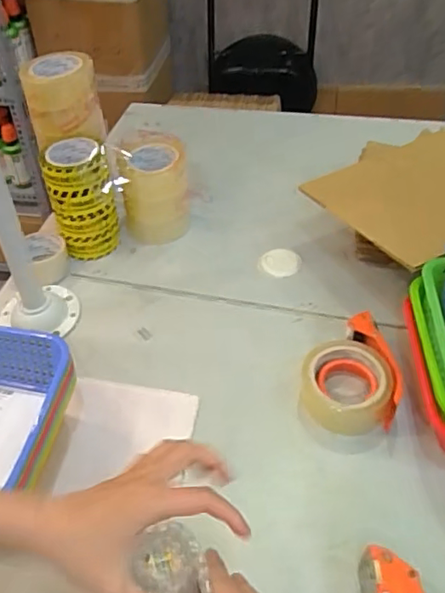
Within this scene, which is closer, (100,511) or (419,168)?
(100,511)

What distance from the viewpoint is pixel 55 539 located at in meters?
0.381

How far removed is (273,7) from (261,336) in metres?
1.106

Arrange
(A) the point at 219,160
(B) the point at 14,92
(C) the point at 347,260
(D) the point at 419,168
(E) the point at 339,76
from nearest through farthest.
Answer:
(D) the point at 419,168
(C) the point at 347,260
(A) the point at 219,160
(B) the point at 14,92
(E) the point at 339,76

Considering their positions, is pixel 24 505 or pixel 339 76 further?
pixel 339 76

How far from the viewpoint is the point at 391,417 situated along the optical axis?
0.741 metres

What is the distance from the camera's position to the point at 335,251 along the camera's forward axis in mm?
959

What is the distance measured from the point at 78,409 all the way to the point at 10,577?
20.9cm

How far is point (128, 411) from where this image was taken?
29.54 inches

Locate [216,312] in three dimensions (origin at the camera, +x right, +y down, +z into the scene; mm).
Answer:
(-13, 21, 872)

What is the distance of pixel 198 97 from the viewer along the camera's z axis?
1.487m

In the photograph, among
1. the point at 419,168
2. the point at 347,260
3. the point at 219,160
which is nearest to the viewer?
the point at 419,168

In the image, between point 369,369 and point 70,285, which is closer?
point 369,369

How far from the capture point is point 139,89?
143.5cm

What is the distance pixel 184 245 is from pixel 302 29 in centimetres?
91.1

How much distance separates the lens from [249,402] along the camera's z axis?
75.6cm

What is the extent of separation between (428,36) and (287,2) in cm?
40.8

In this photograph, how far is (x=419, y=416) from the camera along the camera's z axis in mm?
752

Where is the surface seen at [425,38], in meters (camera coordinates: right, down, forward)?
(0.562, -0.727, 1.585)

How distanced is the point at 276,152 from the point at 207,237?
11.99 inches

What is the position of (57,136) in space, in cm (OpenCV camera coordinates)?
(-27.9, -27.1, 90.2)

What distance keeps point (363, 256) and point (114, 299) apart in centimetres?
40.6

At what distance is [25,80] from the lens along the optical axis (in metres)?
0.866
